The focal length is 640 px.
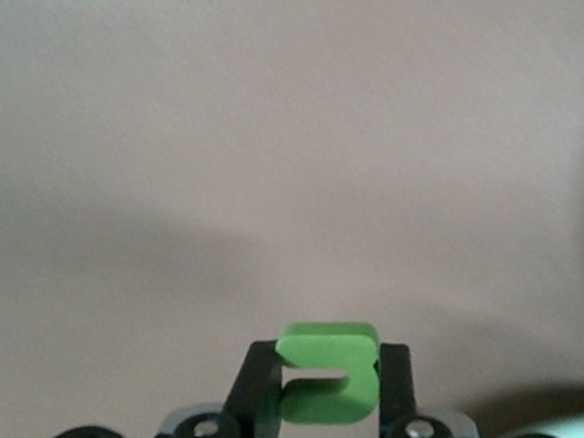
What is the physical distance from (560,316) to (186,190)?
0.493 ft

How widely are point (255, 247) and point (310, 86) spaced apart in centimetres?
6.3

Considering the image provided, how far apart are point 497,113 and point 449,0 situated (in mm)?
45

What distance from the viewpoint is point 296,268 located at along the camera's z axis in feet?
0.802

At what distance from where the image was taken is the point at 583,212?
0.767 ft

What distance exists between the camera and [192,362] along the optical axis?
0.254 metres

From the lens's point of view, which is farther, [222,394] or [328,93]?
[222,394]

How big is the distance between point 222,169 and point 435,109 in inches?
3.19

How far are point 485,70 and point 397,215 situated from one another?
0.063m

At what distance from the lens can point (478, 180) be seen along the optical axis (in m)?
0.233

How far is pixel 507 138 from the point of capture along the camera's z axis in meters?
0.229

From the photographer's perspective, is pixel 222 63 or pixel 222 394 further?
pixel 222 394

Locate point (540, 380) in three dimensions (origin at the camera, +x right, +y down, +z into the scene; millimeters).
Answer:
(98, 64, 249)

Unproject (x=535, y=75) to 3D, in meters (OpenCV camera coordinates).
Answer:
(0.089, -0.053, 0.224)

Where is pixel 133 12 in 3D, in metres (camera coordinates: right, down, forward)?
(-0.056, -0.073, 0.228)

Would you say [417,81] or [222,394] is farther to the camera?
[222,394]

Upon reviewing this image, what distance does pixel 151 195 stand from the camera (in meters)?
0.242

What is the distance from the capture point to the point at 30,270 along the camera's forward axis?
0.250m

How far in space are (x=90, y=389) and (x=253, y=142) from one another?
113 mm

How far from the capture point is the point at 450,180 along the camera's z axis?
23.4 cm

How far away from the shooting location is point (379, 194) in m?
0.237
